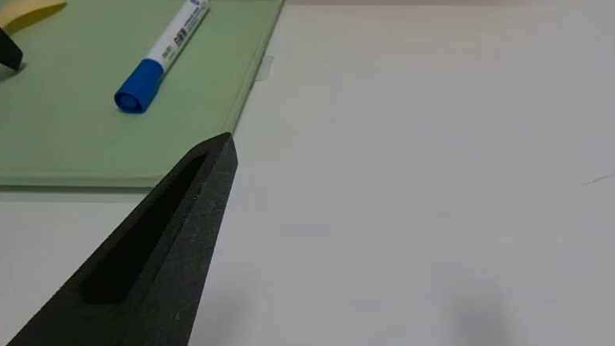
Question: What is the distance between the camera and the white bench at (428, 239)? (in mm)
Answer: 233 mm

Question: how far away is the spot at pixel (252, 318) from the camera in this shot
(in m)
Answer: 0.214 m

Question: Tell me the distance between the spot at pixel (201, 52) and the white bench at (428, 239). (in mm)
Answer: 225 mm

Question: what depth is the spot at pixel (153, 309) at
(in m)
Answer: 0.080 m

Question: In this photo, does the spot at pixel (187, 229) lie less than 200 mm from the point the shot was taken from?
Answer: Yep

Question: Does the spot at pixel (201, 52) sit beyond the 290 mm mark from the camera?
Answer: Yep

